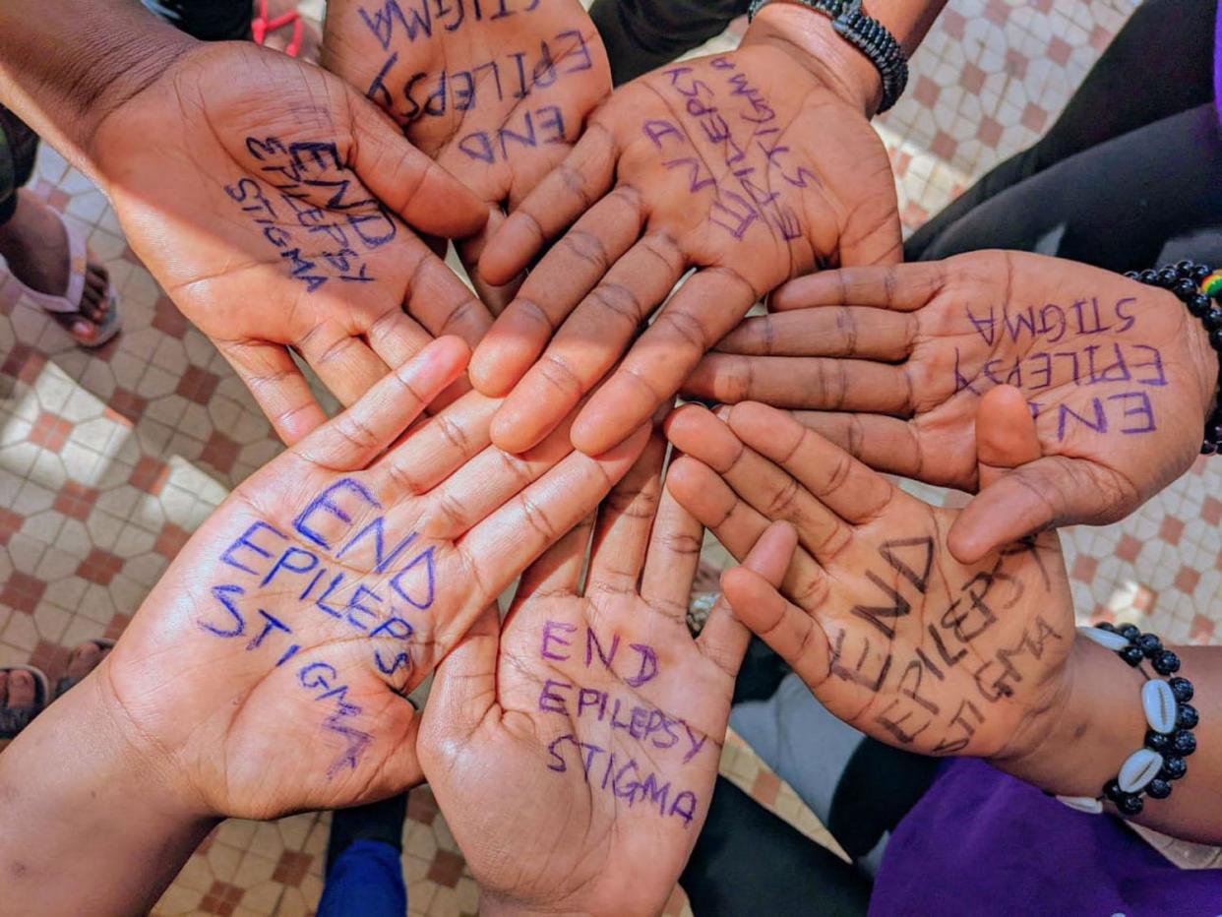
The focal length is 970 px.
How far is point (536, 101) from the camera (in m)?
0.398
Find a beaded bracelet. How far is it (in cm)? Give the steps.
Position in the image: (1160, 720)
Opposite edges: (1135, 813), (1152, 635)
Span in the image = √((1152 − 1135)² + (813 − 635)²) = 179 px
True span ≈ 6.3 cm
Depth = focal length × true span / span in the image = 970 × 6.3 / 179 = 34.1 cm
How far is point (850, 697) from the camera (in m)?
0.343
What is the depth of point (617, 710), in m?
0.337
